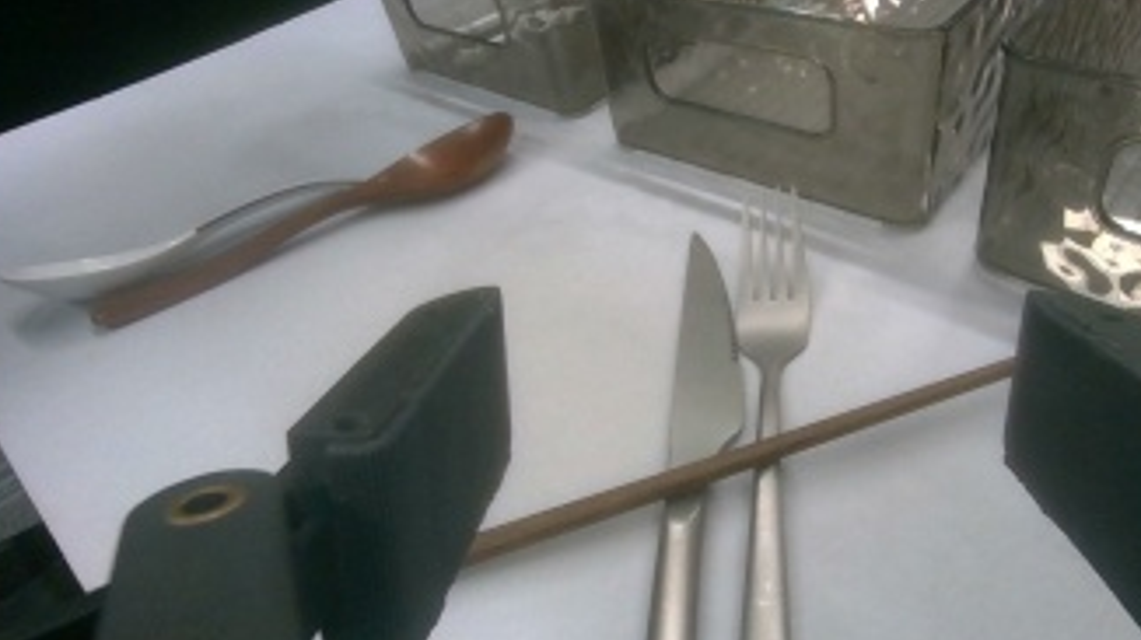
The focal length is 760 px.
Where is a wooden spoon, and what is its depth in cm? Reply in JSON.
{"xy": [456, 162], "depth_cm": 33.1}
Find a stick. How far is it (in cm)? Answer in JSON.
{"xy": [505, 536], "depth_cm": 19.2}
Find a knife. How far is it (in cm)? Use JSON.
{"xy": [708, 400], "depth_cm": 22.6}
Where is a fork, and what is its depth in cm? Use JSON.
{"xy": [775, 299], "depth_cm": 25.8}
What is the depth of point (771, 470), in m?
0.202
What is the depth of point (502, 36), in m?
0.372
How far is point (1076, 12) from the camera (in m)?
0.246
